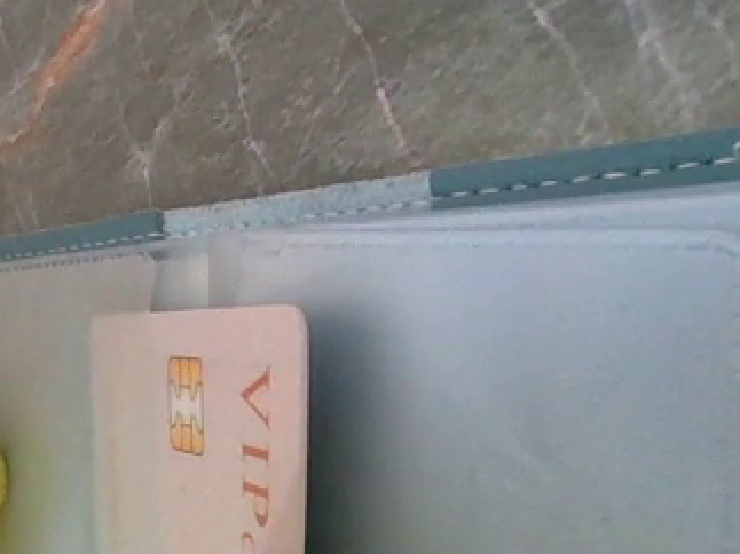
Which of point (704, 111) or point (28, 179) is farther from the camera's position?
point (28, 179)

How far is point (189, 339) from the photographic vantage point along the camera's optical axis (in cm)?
10.4

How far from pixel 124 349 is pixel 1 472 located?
0.125 ft

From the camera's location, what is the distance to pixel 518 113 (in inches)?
3.53

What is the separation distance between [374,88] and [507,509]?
0.047m

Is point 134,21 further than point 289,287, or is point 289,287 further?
point 134,21

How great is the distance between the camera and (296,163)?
0.350ft

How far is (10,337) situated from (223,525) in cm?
6.1

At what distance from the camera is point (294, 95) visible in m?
0.107

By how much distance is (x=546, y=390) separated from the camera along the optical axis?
8.2cm

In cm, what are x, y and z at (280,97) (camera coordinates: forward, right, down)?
(10.8, -1.1, -2.2)

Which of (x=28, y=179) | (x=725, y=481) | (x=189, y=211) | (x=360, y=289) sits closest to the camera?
(x=725, y=481)

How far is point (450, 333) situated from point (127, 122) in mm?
63

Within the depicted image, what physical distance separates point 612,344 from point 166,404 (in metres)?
0.054

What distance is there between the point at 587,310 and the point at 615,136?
0.016m

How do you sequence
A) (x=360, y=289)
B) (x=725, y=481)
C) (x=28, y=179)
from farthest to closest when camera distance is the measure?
(x=28, y=179), (x=360, y=289), (x=725, y=481)

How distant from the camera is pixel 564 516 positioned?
0.264 feet

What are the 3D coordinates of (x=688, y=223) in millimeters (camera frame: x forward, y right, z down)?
(77, 26, -4)

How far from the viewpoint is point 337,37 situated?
103 millimetres

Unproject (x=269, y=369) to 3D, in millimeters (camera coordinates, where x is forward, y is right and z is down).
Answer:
(91, -10, 9)

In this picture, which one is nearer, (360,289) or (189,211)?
(360,289)

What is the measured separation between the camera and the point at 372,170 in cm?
10.0

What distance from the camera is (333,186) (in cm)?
10.1
